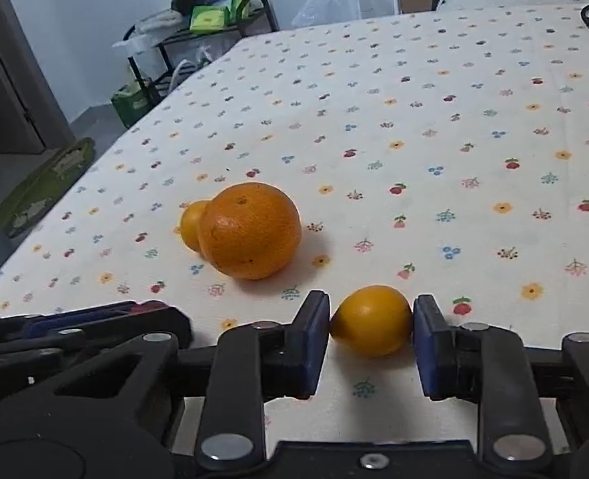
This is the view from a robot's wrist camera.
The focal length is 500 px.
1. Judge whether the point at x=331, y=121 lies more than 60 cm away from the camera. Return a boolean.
false
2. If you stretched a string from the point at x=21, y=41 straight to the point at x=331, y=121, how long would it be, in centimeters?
257.1 cm
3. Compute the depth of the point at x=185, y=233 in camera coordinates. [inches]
9.3 in
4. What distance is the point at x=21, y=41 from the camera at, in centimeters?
218.5 cm
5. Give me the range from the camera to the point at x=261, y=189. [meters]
0.208 m
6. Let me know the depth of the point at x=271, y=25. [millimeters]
1804 mm
